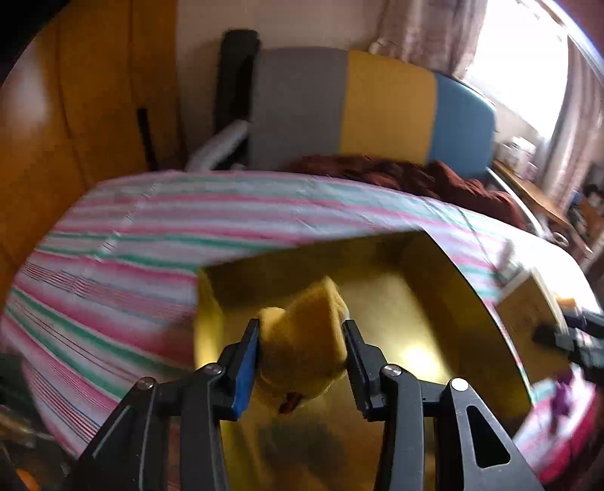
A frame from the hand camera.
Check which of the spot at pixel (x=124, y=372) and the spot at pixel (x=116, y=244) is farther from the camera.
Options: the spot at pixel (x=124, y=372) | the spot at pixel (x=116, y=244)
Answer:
the spot at pixel (x=116, y=244)
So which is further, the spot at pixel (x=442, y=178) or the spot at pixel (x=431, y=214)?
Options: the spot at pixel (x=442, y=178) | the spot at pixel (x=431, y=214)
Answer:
the spot at pixel (x=442, y=178)
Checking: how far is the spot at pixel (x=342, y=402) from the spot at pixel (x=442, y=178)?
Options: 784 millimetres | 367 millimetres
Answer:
784 millimetres
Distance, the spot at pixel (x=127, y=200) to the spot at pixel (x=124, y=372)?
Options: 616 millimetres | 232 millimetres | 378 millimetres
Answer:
378 millimetres
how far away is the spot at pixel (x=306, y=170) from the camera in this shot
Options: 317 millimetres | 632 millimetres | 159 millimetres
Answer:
632 millimetres
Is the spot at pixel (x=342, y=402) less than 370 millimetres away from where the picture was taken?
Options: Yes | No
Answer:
Yes
